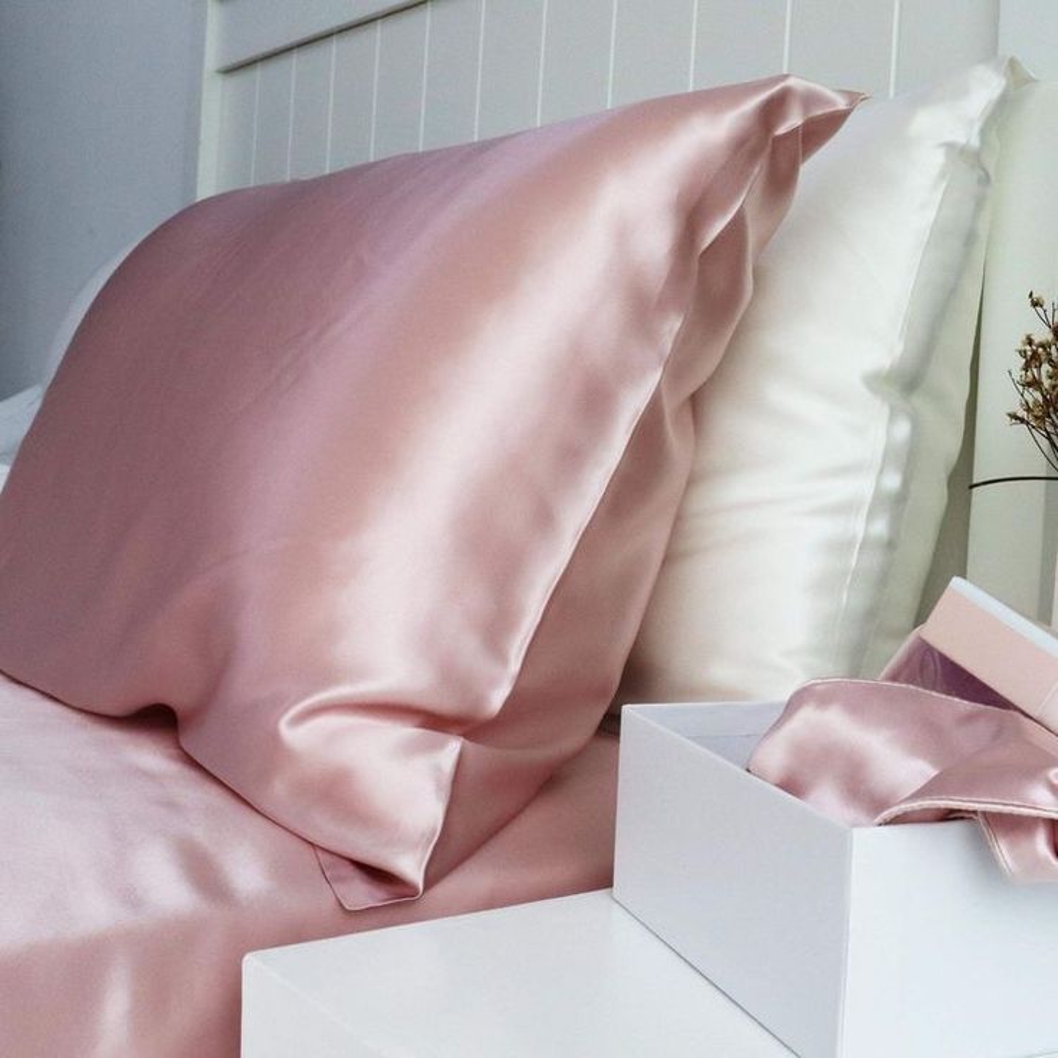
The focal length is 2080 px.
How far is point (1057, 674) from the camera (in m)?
1.010
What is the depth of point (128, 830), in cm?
116.6
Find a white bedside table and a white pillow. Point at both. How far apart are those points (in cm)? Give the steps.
White bedside table: at (493, 989), depth ≈ 106.3 cm
White pillow: at (833, 414), depth ≈ 136.8 cm
Offset across the image ≈ 38.0 cm
Depth offset = 136.8 - 106.3 = 30.5 cm
Distance = √(offset across the image² + depth offset²) = √(38.0² + 30.5²) = 48.7 cm
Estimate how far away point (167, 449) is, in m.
1.409
